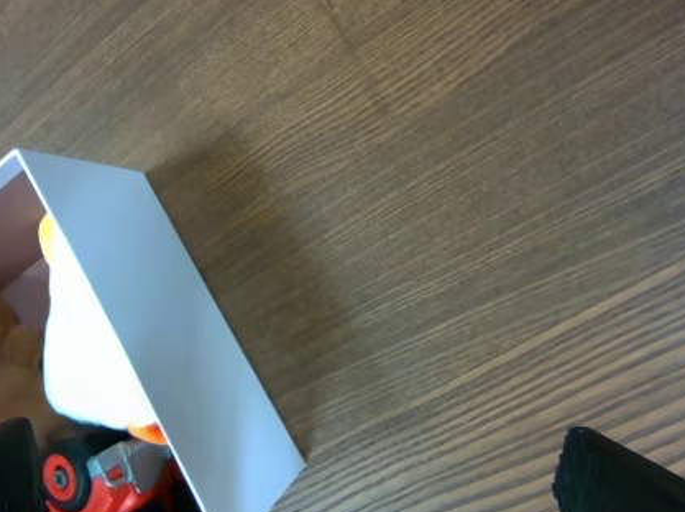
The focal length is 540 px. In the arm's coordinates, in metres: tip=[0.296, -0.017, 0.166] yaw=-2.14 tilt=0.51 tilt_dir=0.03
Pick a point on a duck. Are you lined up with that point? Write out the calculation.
Duck: pixel (91, 370)
Spot straight below the gripper: (417, 316)
Gap right in the image ≈ -0.141 m
Gap up in the image ≈ -0.023 m
Image right, in the arm's axes = (cos(yaw), sin(yaw)) = (cos(-2.14), sin(-2.14)) = (-0.539, -0.842)
Image up, in the arm's axes = (-sin(yaw), cos(yaw)) = (0.842, -0.539)
Move = gap right × image right + gap up × image up = -0.141 × (-0.539, -0.842) + (-0.023) × (0.842, -0.539) = (0.057, 0.131) m
New position = tip + move = (0.296, -0.017) + (0.057, 0.131) = (0.353, 0.114) m
Length of the move = √(0.057² + 0.131²) = 0.143 m
Lined up (within 0.02 m)? 0.143 ≥ 0.02, so no
